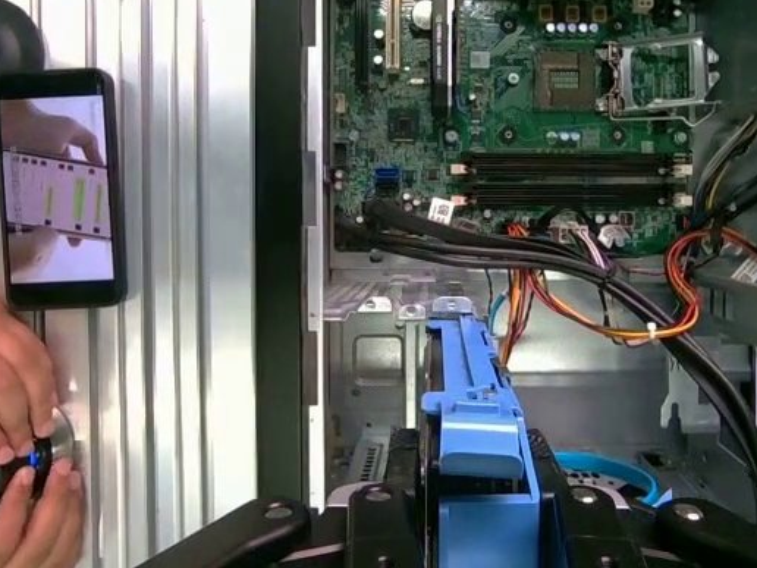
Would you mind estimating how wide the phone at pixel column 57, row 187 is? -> 3.3 in
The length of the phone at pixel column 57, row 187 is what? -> 6.5 in
